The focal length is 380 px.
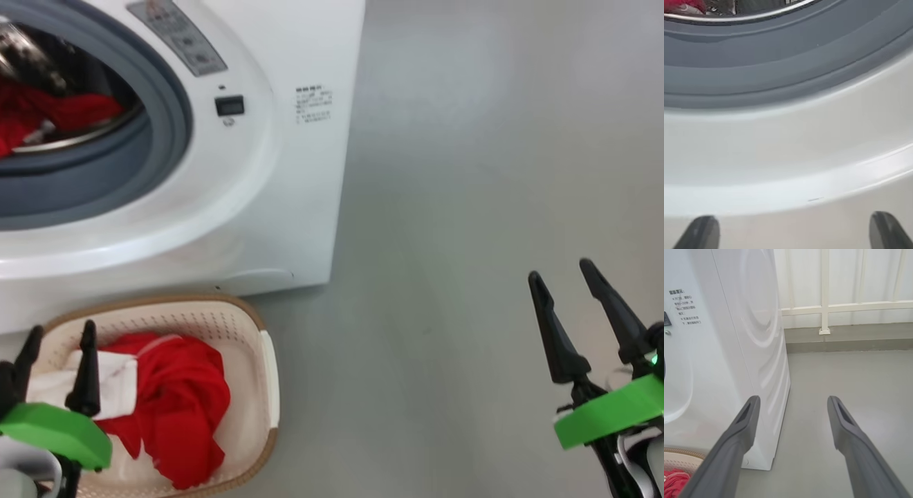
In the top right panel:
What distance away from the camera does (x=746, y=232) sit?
287 mm

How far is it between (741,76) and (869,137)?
0.094m

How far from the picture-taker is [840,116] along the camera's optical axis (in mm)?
244

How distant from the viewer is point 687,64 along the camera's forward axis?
21.8 centimetres

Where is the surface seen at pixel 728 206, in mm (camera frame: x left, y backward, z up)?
(43, -270, -59)

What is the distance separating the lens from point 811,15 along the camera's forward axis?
239 mm

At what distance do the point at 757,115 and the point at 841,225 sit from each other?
0.119 m

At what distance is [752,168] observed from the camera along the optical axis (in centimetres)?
26.6

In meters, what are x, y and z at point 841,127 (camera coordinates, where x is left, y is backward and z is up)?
(-0.035, -0.250, -0.003)

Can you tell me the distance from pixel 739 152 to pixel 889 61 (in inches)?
4.33

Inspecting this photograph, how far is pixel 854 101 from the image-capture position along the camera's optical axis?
23.7 cm

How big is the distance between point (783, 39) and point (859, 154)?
0.092m

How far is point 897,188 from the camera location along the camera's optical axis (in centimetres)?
26.7

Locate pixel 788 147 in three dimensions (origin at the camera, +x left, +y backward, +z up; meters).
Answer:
(0.000, -0.257, -0.016)

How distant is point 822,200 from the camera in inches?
10.64

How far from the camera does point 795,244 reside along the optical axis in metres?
0.308
